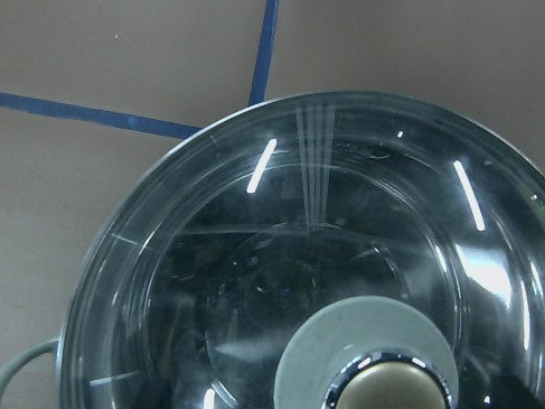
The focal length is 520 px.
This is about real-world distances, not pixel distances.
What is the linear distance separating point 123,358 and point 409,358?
0.419ft

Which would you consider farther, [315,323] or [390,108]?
[390,108]

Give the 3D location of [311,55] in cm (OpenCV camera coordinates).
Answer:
(2.7, -10.4, 36.0)

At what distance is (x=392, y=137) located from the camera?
0.234 meters

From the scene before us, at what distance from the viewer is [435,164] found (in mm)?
236

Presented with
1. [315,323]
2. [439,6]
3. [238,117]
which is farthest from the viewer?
[439,6]

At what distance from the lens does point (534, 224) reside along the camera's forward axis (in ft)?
0.761

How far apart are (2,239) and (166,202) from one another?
0.171 meters

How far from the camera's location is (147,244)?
22.7 centimetres

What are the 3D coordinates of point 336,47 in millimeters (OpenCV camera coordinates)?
(45, -110, 362)

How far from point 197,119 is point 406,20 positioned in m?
0.165

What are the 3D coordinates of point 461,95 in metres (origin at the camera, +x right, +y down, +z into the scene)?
(0.138, -0.079, 0.373)

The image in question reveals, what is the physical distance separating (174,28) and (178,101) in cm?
4.9

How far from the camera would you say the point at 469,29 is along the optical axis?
1.225 ft

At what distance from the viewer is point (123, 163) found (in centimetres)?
34.6

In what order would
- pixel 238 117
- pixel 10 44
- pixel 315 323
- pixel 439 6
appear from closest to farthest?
pixel 315 323, pixel 238 117, pixel 10 44, pixel 439 6

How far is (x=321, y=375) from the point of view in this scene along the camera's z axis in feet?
0.571

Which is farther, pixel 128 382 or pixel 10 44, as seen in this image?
pixel 10 44

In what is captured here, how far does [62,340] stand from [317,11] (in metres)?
0.267

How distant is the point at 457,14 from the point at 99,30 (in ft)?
0.825

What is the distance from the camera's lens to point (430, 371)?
0.163m

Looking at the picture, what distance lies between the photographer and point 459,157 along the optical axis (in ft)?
0.759
